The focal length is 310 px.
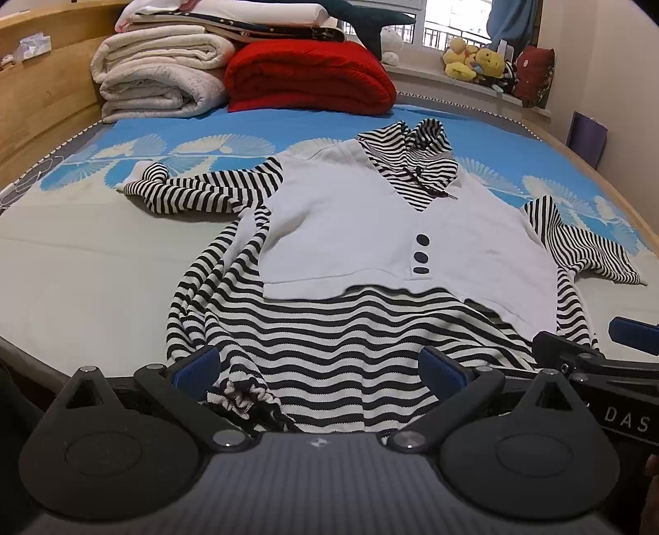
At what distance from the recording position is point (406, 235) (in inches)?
16.53

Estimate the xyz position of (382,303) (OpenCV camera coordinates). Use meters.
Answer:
(0.062, 0.030, 0.315)

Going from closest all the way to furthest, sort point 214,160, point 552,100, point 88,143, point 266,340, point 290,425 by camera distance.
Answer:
point 290,425
point 266,340
point 214,160
point 88,143
point 552,100

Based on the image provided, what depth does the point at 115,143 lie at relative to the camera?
725 mm

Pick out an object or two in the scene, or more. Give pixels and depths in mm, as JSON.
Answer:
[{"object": "folded white quilts", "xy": [157, 78], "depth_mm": 784}, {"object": "white vest panel", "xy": [371, 231], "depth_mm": 417}, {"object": "sleeve", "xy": [194, 189], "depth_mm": 443}, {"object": "red blanket", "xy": [309, 78], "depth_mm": 828}, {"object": "bed", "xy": [82, 264], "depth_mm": 357}, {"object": "striped hooded garment", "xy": [363, 264], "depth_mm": 362}]

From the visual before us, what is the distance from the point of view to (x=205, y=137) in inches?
28.60

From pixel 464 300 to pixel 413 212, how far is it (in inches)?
7.70

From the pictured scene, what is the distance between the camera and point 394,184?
0.540m

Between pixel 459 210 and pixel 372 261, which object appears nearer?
pixel 372 261

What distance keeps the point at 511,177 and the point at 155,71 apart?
1.164m

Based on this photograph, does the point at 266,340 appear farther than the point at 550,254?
No

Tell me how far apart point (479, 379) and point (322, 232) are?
336 mm

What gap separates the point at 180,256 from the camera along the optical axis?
38.1 cm

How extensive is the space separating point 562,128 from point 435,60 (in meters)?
0.824

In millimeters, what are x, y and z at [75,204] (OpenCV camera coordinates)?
(-531, -151, 482)

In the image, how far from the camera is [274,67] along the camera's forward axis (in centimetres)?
79.5

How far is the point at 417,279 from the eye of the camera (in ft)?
1.143

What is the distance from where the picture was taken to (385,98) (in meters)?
0.874
